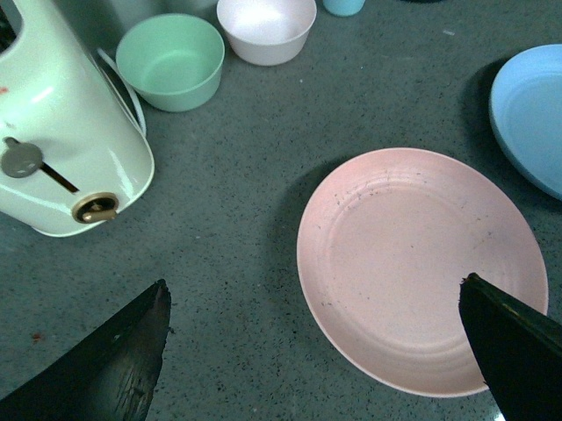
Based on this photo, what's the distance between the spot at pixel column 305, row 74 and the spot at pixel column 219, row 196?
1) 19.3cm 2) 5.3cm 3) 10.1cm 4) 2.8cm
1
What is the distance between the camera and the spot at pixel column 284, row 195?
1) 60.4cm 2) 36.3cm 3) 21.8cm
2
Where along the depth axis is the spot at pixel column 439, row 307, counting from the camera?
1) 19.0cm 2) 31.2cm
2
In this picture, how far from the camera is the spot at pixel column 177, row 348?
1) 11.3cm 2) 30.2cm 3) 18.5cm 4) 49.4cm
2
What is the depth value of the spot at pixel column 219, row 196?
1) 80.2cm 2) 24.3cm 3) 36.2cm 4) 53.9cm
3
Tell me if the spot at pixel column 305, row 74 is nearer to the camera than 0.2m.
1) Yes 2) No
2
